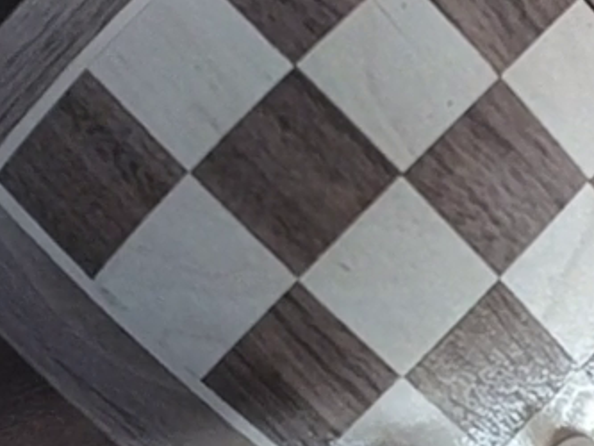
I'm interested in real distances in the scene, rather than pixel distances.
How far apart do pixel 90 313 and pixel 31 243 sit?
0.063 feet

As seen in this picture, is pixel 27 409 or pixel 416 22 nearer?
pixel 416 22

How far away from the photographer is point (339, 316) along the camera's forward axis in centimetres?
12.2

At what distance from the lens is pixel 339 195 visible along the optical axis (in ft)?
0.393

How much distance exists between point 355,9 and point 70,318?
8.6 centimetres

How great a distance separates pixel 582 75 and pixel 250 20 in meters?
0.072

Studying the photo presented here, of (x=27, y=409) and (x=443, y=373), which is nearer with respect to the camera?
(x=443, y=373)

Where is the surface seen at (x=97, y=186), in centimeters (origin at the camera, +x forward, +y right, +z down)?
(11.9, -4.1, -0.8)

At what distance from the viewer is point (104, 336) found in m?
0.121

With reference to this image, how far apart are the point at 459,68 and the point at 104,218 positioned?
79 mm

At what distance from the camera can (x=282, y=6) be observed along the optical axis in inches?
4.58

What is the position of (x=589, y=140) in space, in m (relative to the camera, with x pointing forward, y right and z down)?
(0.120, 0.063, -0.019)

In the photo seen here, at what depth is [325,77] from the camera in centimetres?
11.8

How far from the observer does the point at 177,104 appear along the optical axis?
0.117 meters

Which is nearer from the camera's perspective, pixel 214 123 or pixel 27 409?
pixel 214 123

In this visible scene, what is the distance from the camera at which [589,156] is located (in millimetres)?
120

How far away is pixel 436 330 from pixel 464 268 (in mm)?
15

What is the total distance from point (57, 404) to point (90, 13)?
98mm

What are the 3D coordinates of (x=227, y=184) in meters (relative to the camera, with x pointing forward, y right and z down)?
(0.119, -0.014, -0.008)

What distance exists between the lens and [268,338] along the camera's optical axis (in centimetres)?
12.2

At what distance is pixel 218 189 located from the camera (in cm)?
11.9
